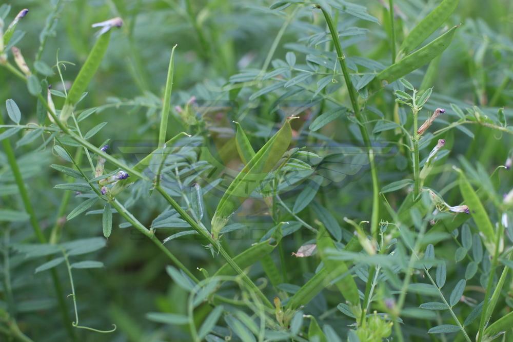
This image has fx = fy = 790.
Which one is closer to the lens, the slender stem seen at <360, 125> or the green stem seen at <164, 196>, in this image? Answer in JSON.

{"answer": "green stem"}

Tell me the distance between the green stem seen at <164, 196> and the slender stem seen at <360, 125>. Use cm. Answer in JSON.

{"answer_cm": 9.6}

